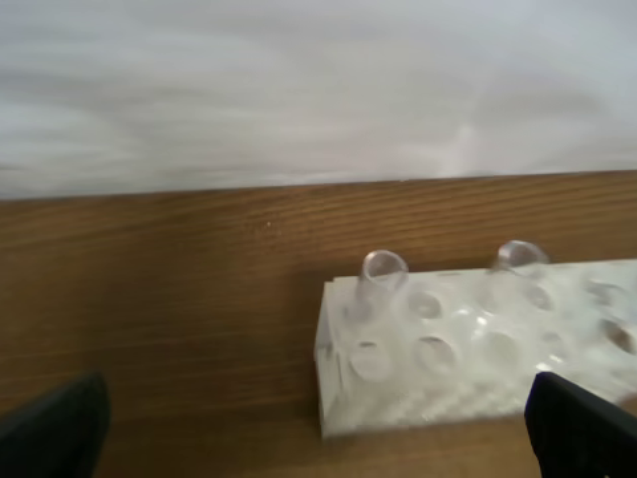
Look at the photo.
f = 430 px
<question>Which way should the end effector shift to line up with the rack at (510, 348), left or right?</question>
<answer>I'd say right.</answer>
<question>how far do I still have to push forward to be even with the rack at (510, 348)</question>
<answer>8.9 centimeters along the approach axis.</answer>
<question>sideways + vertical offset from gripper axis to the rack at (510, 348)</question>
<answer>Move the gripper 8.4 centimeters to the right and 5.8 centimeters down.</answer>
